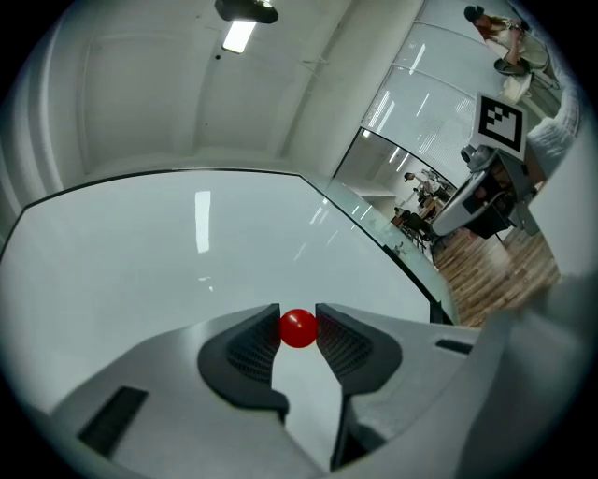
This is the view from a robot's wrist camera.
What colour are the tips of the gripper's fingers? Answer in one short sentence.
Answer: The gripper's fingertips are black.
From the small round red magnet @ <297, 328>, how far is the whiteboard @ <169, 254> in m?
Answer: 0.24 meters
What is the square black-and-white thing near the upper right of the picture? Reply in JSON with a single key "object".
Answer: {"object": "fiducial marker"}
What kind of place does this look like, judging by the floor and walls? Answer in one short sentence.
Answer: It looks like an indoor office or lab space with white walls and a wood-look floor.
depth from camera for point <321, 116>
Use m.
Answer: 1.89 meters
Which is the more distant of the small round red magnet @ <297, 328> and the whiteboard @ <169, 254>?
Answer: The whiteboard
